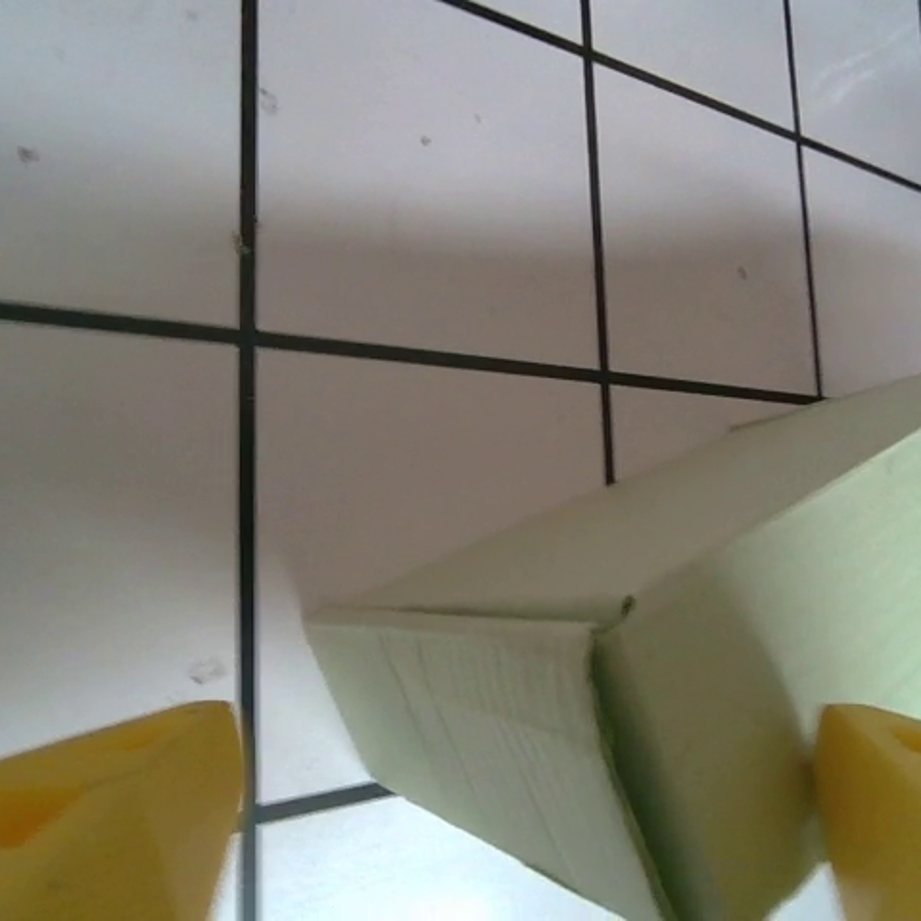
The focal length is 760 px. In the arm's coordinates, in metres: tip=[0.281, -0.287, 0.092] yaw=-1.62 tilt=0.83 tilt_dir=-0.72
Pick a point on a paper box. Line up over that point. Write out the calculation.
Paper box: at (595, 689)
Going straight down, the gripper lands at: (523, 741)
Gap right in the image ≈ -0.001 m
Gap up in the image ≈ 0.008 m
Image right, in the arm's axes = (cos(yaw), sin(yaw)) = (cos(-1.62), sin(-1.62)) = (-0.049, -0.999)
Image up, in the arm's axes = (-sin(yaw), cos(yaw)) = (0.999, -0.049)
Move = gap right × image right + gap up × image up = -0.001 × (-0.049, -0.999) + 0.008 × (0.999, -0.049) = (0.008, 0.001) m
New position = tip + move = (0.281, -0.287) + (0.008, 0.001) = (0.289, -0.286) m
Distance to move = √(0.008² + 0.001²) = 0.008 m
Already lined up (within 0.02 m)? 0.008 < 0.02, so yes
